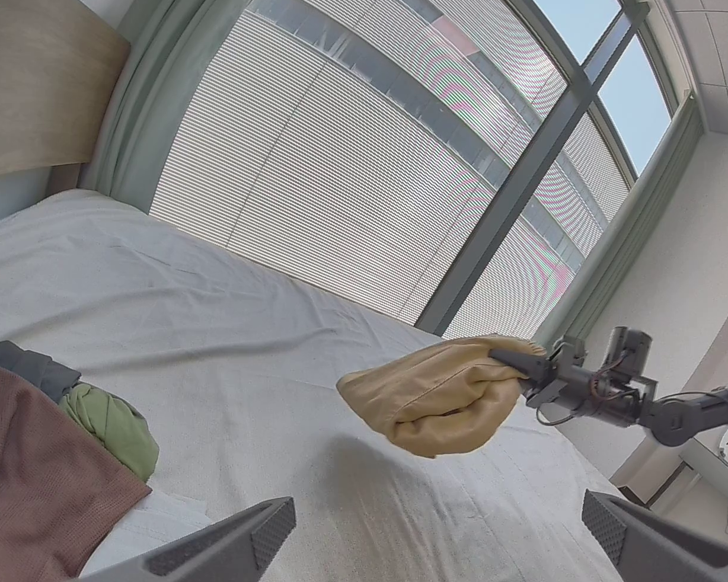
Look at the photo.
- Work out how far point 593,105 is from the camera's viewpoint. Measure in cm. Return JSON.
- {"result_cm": 138.6}
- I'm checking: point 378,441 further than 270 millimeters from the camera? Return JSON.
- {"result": true}
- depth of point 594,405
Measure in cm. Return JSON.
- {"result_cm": 29.0}
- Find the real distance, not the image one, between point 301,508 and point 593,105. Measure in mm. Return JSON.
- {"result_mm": 2242}
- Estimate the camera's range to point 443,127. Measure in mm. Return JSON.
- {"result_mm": 1287}
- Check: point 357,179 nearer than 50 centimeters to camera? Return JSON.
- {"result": false}
